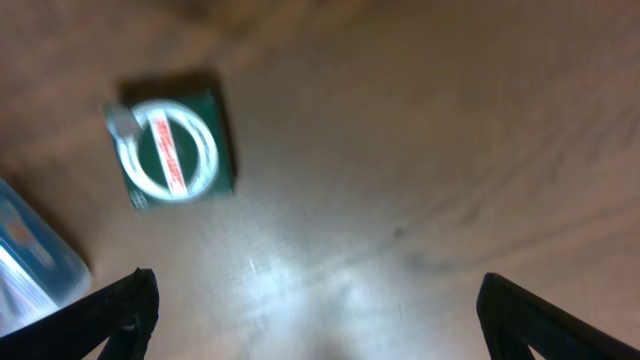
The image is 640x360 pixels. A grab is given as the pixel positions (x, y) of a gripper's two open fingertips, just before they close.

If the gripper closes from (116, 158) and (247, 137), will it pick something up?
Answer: Yes

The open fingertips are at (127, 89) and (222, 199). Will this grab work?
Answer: Yes

